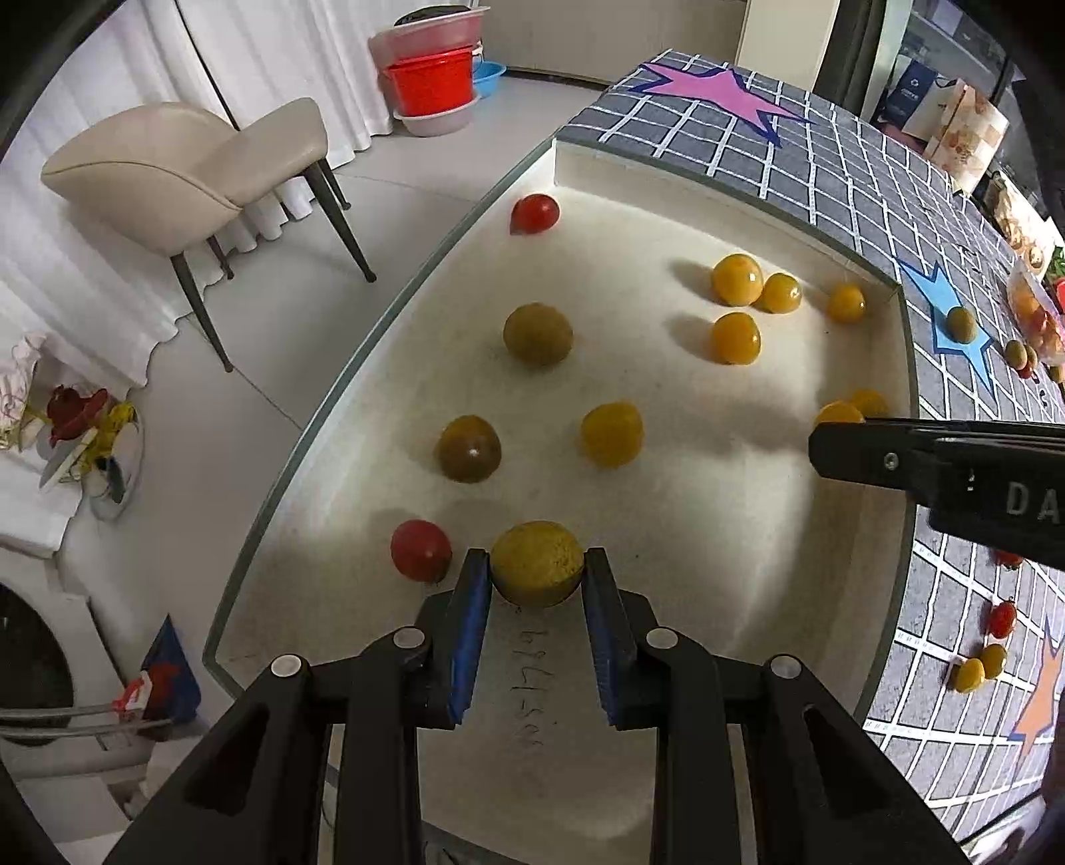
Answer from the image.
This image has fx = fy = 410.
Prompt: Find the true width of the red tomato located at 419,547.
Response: Measured across, the red tomato located at 419,547 comes to 2.0 cm.

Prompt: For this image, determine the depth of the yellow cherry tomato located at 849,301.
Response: The distance from the camera to the yellow cherry tomato located at 849,301 comes out to 15.5 cm.

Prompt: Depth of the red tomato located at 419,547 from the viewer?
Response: Relative to the camera, the red tomato located at 419,547 sits at a depth of 12.1 cm.

